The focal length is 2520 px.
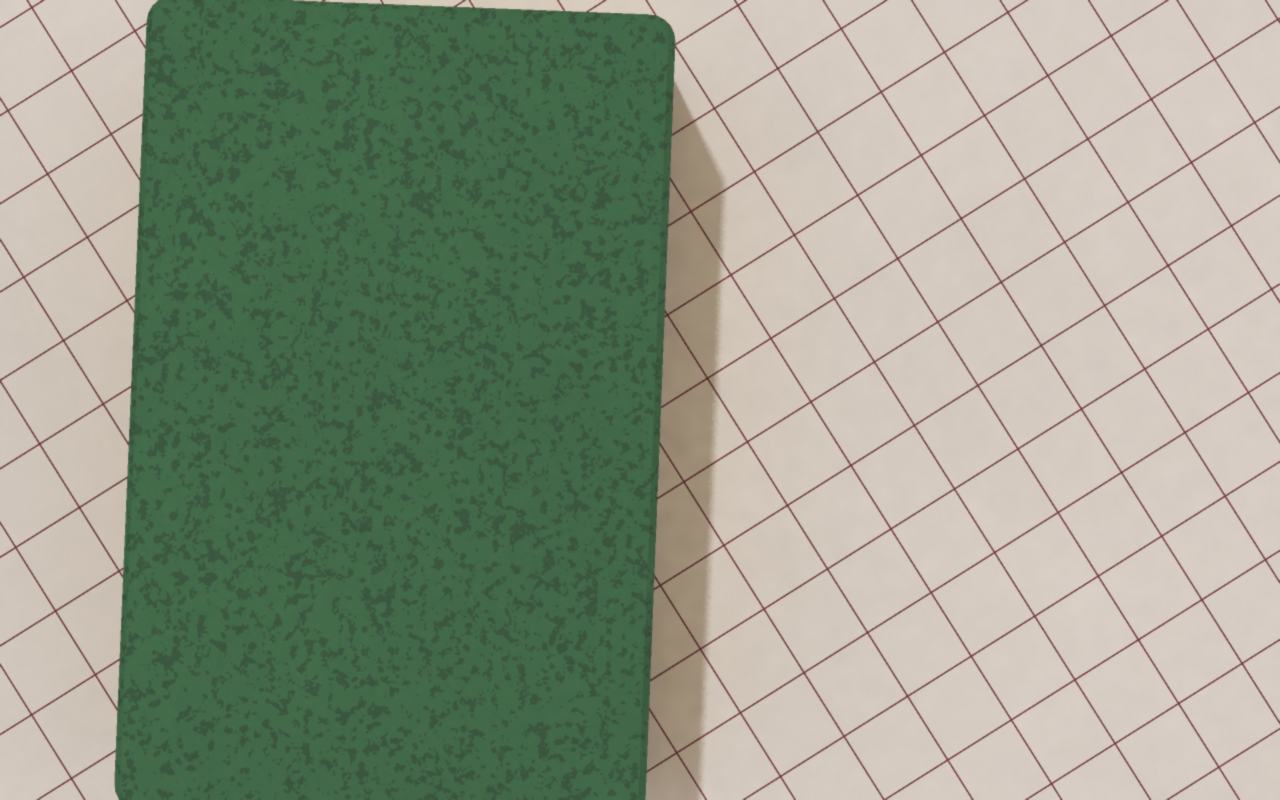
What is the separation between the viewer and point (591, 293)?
0.348 m

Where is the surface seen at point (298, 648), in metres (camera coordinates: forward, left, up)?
(0.347, 0.047, -0.034)

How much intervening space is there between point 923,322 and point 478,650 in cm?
9.1

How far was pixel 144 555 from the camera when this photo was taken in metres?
0.348

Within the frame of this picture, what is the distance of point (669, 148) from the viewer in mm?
349

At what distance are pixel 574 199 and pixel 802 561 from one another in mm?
74

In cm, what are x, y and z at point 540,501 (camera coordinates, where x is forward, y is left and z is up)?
(34.8, 1.4, -1.4)

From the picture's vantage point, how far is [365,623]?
34.7cm

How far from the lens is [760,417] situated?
388mm

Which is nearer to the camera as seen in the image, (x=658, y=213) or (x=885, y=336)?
(x=658, y=213)

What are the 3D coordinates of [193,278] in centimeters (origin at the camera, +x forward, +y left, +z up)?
(34.8, 6.2, 1.7)

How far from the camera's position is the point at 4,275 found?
0.389m

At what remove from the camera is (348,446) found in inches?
13.69

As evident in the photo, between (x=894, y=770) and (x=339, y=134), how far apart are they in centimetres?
13.0

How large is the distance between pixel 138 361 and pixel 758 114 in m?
0.104

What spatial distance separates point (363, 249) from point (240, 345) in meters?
0.022

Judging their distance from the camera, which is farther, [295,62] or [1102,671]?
[1102,671]

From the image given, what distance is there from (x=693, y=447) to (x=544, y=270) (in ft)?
0.171

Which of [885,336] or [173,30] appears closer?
[173,30]

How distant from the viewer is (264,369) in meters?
0.348

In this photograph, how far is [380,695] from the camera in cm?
34.7
